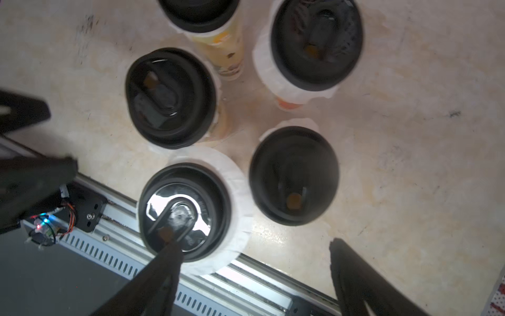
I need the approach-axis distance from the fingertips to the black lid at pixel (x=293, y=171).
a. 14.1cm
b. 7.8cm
b.
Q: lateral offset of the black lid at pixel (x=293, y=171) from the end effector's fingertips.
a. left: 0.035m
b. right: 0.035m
b.
